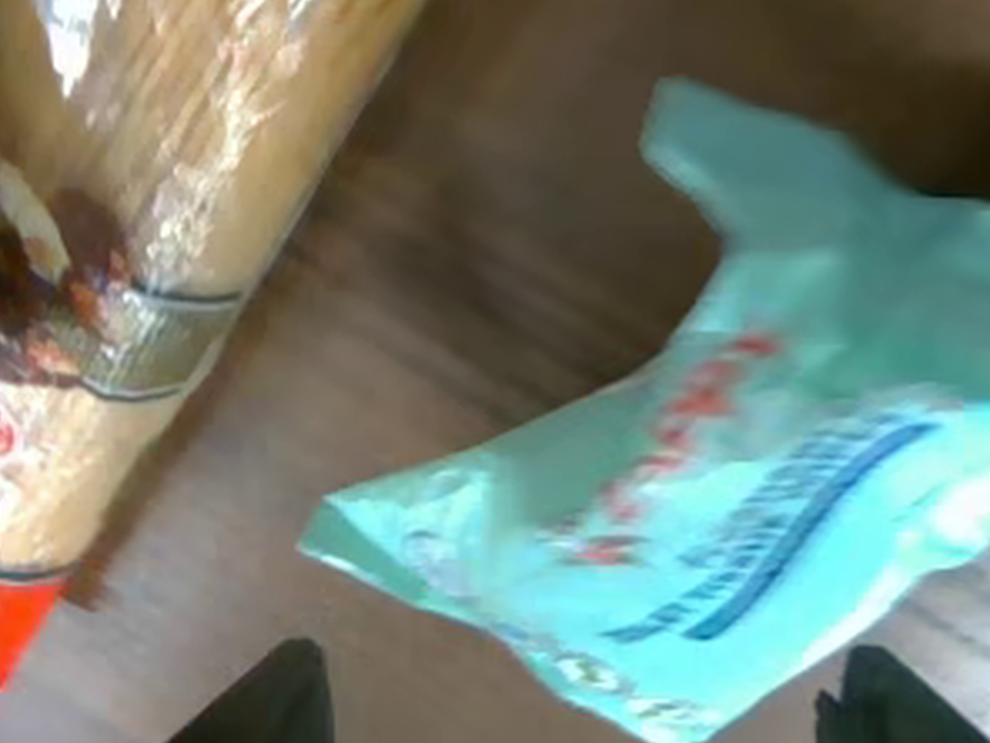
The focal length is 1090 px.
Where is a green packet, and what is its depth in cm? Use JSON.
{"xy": [918, 376], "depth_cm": 11.8}
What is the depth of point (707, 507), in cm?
12.9
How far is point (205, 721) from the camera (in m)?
0.08
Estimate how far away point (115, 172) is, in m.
0.17
